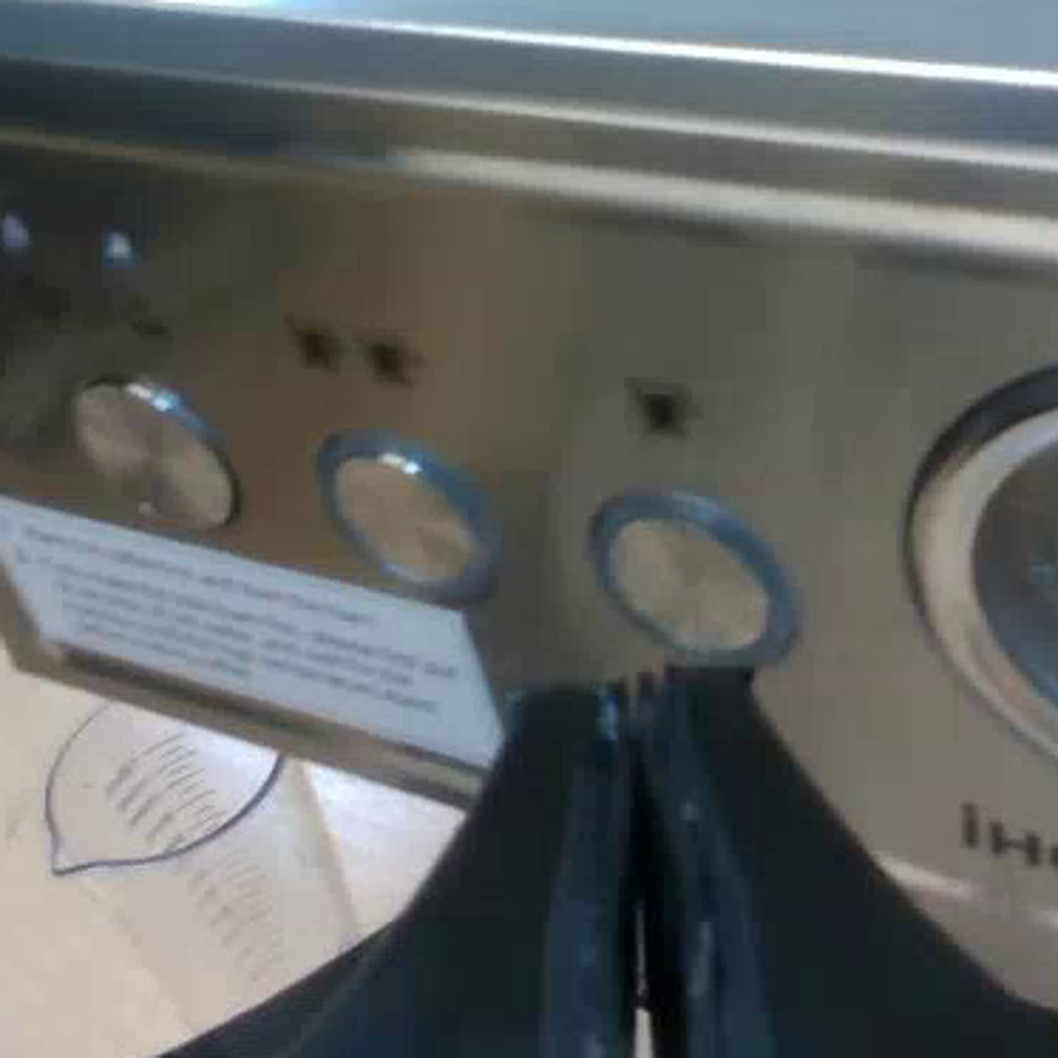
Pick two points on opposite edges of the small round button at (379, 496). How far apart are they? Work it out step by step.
Physical size ≈ 1.9 cm
Opposite edges: (317, 462), (491, 559)
Apparent size = √((491 - 317)² + (559 - 462)²) = 199 px
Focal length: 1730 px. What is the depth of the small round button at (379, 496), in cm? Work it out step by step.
Depth = focal length × physical size / apparent size = 1730 × 1.9 / 199 = 16.5 cm
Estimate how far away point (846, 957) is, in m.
0.079
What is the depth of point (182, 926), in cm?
35.7
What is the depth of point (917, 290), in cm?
11.9
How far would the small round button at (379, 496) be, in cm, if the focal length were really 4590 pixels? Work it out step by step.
Depth = focal length × physical size / apparent size = 4590 × 1.9 / 199 = 43.8 cm
